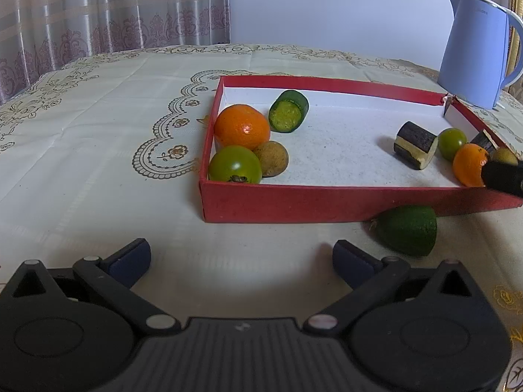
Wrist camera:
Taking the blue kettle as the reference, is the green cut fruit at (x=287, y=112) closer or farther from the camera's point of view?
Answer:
closer
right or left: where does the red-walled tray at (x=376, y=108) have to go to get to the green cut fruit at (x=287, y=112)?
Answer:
left
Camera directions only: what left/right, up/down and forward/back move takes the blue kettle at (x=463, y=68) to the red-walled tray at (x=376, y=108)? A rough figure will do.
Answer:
28 centimeters to the left, 13 centimeters down and 8 centimeters back
